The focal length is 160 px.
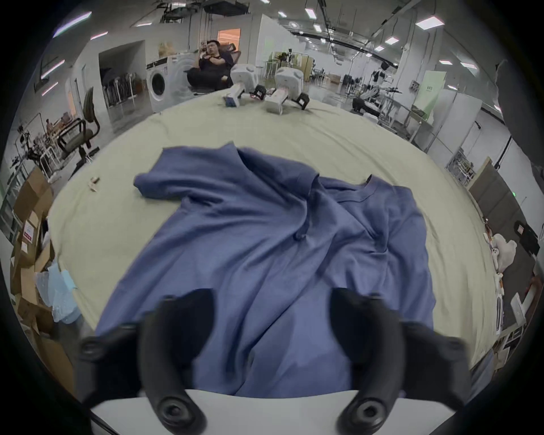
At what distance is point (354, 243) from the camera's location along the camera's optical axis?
0.190 metres

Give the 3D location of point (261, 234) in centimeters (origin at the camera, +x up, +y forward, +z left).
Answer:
(-1.8, 18.2, 1.2)

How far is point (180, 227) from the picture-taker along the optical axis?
164mm

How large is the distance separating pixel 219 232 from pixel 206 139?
255mm

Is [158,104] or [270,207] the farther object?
[158,104]

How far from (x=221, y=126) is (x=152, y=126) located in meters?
0.247

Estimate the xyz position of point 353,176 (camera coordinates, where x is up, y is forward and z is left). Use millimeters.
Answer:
(83, 293, -164)

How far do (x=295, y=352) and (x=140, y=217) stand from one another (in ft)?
0.799

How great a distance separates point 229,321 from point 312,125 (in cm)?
52.7

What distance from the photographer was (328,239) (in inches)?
6.89

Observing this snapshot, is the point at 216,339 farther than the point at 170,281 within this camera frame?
No

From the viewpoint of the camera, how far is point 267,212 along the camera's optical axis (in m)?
0.199

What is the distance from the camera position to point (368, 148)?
1.366ft

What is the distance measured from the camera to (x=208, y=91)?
1.112m

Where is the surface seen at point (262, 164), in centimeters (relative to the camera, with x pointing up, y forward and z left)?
(7.4, 21.4, 1.4)

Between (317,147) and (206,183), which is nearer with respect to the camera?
(206,183)

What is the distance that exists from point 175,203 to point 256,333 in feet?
0.624

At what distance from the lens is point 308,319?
0.429 feet

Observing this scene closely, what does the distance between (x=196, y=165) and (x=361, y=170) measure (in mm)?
331

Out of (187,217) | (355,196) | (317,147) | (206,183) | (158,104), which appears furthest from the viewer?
(158,104)

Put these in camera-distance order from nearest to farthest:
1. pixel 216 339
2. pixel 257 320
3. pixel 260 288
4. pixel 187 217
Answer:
pixel 216 339 → pixel 257 320 → pixel 260 288 → pixel 187 217

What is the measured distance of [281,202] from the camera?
0.675ft

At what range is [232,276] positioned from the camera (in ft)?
0.488
